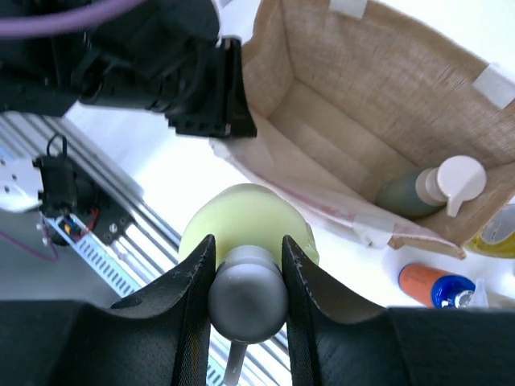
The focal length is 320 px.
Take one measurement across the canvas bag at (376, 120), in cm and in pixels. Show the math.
Actual size ~ 20.7 cm
Opposite edges: (326, 220), (424, 25)
Size in pixels = sqrt((424 - 326)**2 + (220 - 25)**2) = 218 px
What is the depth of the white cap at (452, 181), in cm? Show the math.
Actual size ~ 7.1 cm
Opposite edges: (427, 204), (477, 160)
Size in pixels = sqrt((477 - 427)**2 + (204 - 160)**2) = 67 px
Distance = focal length * actual size / size in pixels = 320 * 7.1 / 67 = 33.9 cm
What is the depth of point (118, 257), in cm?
57.1
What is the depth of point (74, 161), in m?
0.599
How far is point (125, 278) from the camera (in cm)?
56.5
